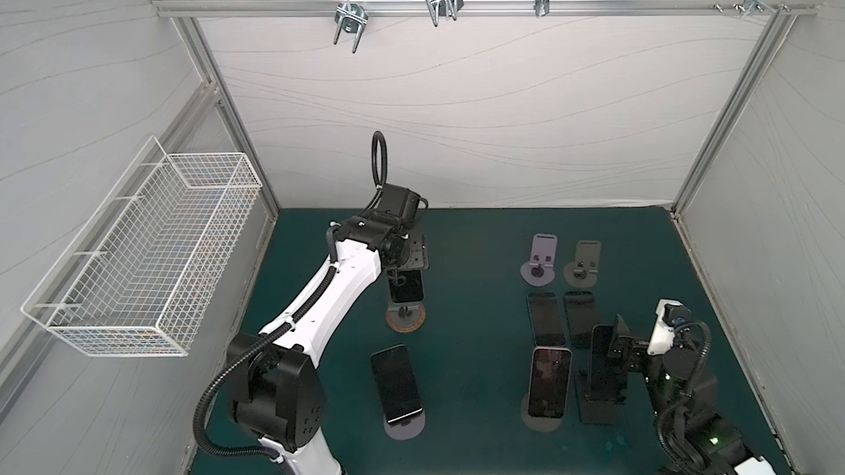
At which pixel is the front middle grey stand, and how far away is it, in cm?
(545, 425), 85.2 cm
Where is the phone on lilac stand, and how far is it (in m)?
(548, 325), 0.993 m
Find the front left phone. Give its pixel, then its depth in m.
(401, 397), 0.798 m
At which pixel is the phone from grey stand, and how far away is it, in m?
(577, 304), 1.037 m
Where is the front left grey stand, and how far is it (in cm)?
(408, 429), 84.9 cm
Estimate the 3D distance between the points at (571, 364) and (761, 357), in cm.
50.9
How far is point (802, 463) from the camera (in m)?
0.85
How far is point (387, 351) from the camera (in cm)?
77.6
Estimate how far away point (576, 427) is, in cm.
85.0
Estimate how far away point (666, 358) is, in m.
0.60
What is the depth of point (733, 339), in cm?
103.6
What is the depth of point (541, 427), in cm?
85.4
